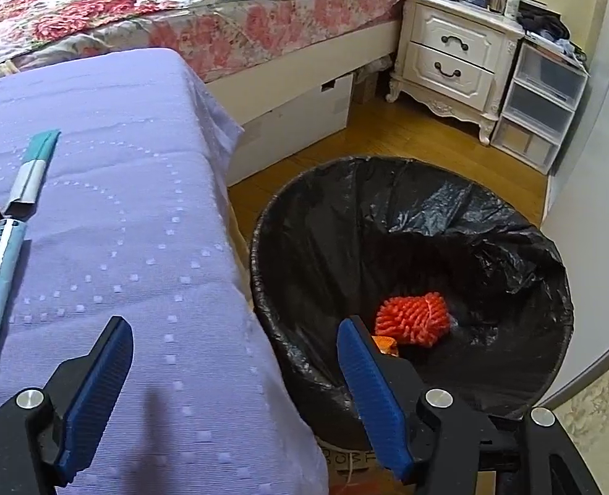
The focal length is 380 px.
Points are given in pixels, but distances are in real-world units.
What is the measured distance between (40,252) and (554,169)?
74.04 inches

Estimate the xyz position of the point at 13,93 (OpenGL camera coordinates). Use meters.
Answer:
(-0.287, 0.156, -0.278)

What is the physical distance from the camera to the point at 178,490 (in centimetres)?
9.9

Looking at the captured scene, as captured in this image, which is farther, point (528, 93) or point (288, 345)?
point (528, 93)

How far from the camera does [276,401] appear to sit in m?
0.137

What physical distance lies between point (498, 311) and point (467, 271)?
50 millimetres

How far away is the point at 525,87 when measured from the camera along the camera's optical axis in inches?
52.21

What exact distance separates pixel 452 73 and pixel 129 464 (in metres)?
1.722

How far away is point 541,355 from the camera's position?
0.809ft

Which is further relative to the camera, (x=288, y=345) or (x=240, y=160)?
(x=240, y=160)

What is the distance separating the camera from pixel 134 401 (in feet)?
0.382

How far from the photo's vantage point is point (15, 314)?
0.423ft

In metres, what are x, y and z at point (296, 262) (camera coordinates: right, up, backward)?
(-0.007, -0.013, -0.331)

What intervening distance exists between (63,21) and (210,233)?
23.96 inches

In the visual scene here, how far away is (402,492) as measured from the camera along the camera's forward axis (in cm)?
63.0

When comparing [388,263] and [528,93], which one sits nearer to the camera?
[388,263]

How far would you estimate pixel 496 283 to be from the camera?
12.59 inches

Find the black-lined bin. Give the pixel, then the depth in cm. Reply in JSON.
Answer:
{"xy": [359, 212], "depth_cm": 36.6}
